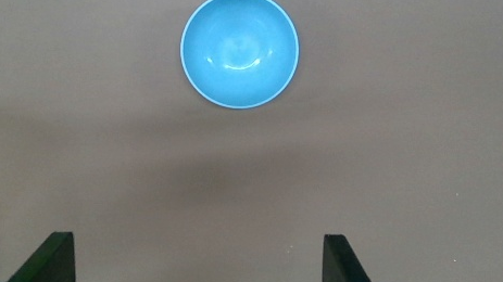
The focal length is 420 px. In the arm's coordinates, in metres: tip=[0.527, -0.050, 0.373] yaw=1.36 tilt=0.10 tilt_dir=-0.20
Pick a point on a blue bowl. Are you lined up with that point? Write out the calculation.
Blue bowl: at (239, 42)
Where the gripper would land: (218, 80)
Gap right in the picture ≈ 0.027 m
Gap up in the picture ≈ 0.046 m
Picture right, in the arm's axes = (cos(yaw), sin(yaw)) = (cos(1.36), sin(1.36)) = (0.209, 0.978)
Picture up, in the arm's axes = (-sin(yaw), cos(yaw)) = (-0.978, 0.209)
Move = gap right × picture right + gap up × picture up = 0.027 × (0.209, 0.978) + 0.046 × (-0.978, 0.209) = (-0.039, 0.036) m
Goal = tip + move = (0.527, -0.050) + (-0.039, 0.036) = (0.488, -0.014) m
Length of the move = √((-0.039)² + 0.036²) = 0.053 m
Lined up (within 0.02 m)? 0.053 ≥ 0.02, so no
